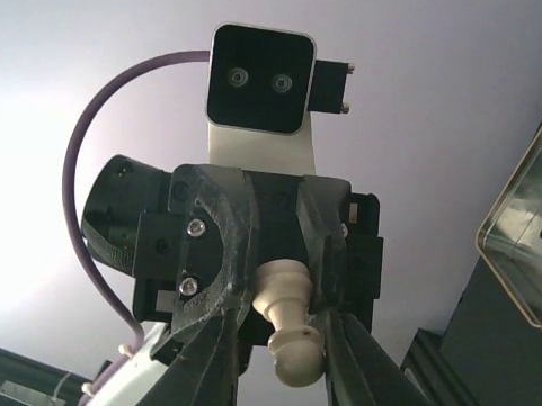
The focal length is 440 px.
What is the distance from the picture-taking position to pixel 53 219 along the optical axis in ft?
2.34

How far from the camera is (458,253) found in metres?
0.72

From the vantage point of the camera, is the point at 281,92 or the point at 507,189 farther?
the point at 507,189

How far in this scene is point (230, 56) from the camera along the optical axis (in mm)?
178

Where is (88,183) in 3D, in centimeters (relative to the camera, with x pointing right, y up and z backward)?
(-28.9, 3.1, -69.5)

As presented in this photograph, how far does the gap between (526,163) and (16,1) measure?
2.485 feet

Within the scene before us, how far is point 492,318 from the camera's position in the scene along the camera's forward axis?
565 mm

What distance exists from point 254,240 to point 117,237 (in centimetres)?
16.0

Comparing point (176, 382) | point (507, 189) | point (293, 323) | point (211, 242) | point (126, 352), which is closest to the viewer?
point (176, 382)

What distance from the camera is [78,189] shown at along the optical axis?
2.288ft

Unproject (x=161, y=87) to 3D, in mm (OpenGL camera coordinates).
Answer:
(-167, 178, -667)

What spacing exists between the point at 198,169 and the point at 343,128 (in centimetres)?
55.3

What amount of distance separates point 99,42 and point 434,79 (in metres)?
0.52

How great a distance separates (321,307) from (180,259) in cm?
7.8

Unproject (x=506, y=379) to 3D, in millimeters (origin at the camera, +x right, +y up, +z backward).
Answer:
(265, -199, -502)

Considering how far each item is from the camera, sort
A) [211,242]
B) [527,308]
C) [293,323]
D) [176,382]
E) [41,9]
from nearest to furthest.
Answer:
[176,382]
[293,323]
[211,242]
[527,308]
[41,9]

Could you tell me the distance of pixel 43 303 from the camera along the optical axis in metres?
0.74

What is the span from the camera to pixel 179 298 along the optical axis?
0.526 ft

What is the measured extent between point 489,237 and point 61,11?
694 mm

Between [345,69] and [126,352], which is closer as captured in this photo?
[345,69]

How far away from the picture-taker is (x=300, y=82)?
18.2 cm

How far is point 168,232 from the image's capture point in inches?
7.26

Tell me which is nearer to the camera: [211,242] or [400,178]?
[211,242]
